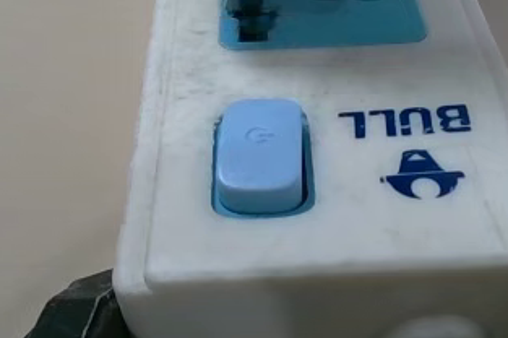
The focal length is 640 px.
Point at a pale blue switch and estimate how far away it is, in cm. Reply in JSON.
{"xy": [260, 130], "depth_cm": 8.2}
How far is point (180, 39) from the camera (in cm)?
10.1
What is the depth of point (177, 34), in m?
0.102
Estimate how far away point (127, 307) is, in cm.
7.4
